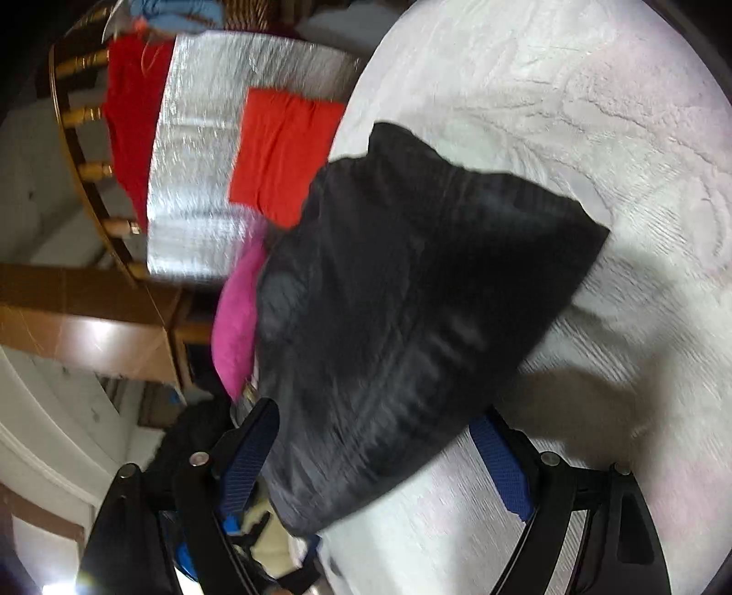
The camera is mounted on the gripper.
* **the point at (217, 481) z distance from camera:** 6.3 centimetres
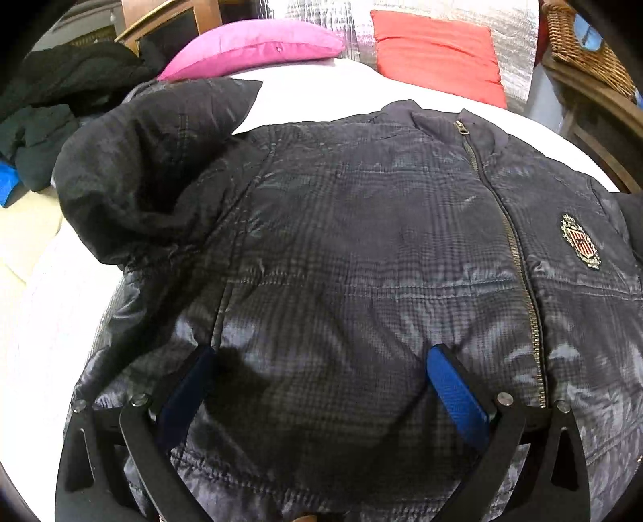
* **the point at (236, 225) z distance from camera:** 14.2 centimetres
